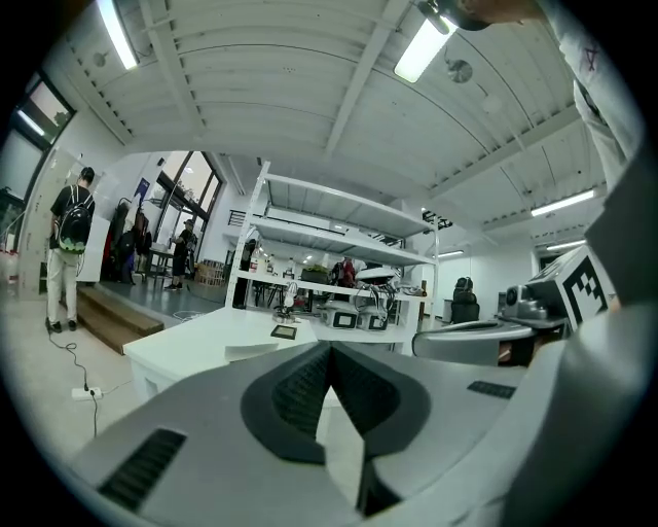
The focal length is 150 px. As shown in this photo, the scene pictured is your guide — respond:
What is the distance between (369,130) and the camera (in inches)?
60.14

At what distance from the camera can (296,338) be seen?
2.177 feet

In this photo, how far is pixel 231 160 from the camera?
14.771 ft

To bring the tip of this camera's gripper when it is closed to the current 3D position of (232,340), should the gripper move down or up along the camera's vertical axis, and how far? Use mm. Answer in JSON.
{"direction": "down", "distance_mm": 244}

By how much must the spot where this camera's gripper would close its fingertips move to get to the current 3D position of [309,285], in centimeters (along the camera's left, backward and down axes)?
(13.8, -102.5, 12.6)

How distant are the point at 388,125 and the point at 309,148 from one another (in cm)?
106.1

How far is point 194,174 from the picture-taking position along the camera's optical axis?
374.3 centimetres

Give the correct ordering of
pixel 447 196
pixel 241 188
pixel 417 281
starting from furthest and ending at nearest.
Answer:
pixel 241 188
pixel 447 196
pixel 417 281

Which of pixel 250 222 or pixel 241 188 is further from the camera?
pixel 241 188

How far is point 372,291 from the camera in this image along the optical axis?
125.2 centimetres

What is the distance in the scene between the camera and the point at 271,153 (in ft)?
5.941

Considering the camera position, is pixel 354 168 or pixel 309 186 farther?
pixel 354 168

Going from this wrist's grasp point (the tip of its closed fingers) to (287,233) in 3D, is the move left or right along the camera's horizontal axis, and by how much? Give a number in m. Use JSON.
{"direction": "left", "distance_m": 0.365}

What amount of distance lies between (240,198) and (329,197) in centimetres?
717.2

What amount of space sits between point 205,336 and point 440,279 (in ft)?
20.540

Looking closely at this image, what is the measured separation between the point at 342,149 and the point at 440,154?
1371 mm

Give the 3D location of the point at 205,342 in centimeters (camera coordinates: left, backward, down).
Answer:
(41.9, -41.3, 27.7)

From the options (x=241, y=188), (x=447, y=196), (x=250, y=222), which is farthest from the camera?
(x=241, y=188)

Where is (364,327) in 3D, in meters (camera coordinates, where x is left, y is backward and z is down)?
(-0.359, -1.411, 0.644)

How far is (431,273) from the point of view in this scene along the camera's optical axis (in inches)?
201.75

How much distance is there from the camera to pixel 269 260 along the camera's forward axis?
1.395 metres

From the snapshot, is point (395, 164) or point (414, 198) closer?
point (395, 164)

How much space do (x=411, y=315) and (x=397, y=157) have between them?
2.211 meters

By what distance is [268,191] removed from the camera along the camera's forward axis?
141.5 centimetres

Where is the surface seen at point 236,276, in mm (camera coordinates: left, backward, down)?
(648, -1015, 106)

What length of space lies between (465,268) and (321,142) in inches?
217.35

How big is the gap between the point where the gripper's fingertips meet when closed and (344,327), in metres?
1.373
